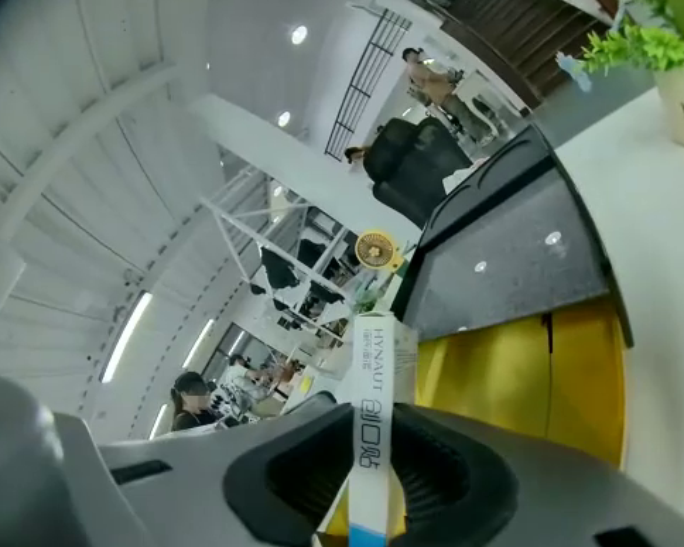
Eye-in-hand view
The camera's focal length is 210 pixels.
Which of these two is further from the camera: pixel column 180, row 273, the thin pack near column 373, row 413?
The more distant is pixel column 180, row 273.
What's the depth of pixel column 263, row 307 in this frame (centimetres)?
Roughly 605.3 centimetres.
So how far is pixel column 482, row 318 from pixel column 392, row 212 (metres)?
About 1.464 metres.
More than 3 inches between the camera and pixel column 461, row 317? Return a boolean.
True
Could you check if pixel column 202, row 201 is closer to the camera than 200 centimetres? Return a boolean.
True
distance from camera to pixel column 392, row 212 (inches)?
Around 58.5 inches.
